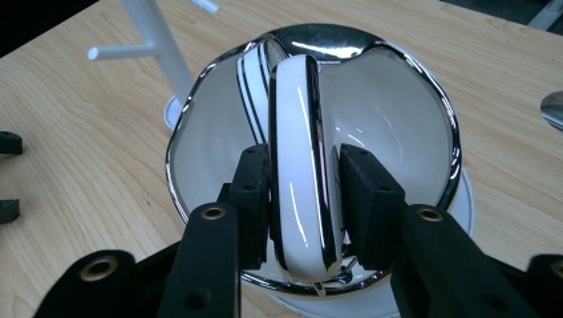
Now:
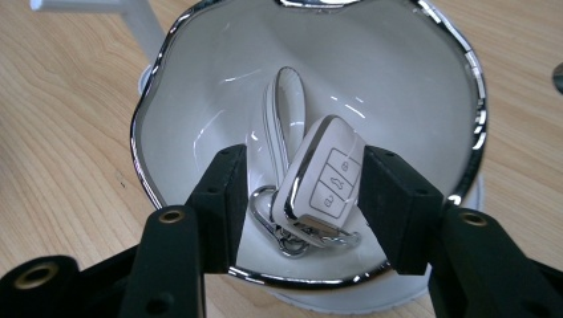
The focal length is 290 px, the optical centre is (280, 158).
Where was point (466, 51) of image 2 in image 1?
[440, 93]
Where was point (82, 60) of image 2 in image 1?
[114, 90]
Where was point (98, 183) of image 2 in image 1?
[127, 201]
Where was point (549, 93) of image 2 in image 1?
[537, 122]
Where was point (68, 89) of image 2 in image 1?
[100, 116]
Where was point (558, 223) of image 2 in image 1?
[546, 243]
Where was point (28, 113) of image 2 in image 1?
[66, 137]
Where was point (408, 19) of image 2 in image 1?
[395, 68]
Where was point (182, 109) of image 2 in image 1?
[207, 139]
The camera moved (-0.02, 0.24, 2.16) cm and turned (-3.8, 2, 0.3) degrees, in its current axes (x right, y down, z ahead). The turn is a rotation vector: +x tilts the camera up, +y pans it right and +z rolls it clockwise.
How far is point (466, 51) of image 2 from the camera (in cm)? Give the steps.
Match in image 1: (440, 93)
Lens distortion: small
Without the rotation = (440, 93) rotated by (3.8, -2, -0.3) degrees = (429, 73)
Disparity in x = 429 - 466 = -37 px
Pixels from centre = 429 - 280 = 149 px
Depth = (focal length · move right - pixels from centre · move ahead) / disparity = (290 · (-0.02) - 149 · 2.16) / (-37) = (-5.8 - 321.84) / (-37) = -327.64 / (-37) = 8.9 cm
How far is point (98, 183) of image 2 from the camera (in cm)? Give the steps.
Match in image 1: (127, 201)
Lens distortion: small
Without the rotation = (127, 201) rotated by (3.8, -2, -0.3) degrees = (115, 183)
Disparity in x = 115 - 98 = 17 px
Pixels from centre = 115 - 280 = -165 px
Depth = (focal length · move right - pixels from centre · move ahead) / disparity = (290 · (-0.02) - (-165) · 2.16) / 17 = (-5.8 - (-356.4)) / 17 = 350.6 / 17 = 20.6 cm
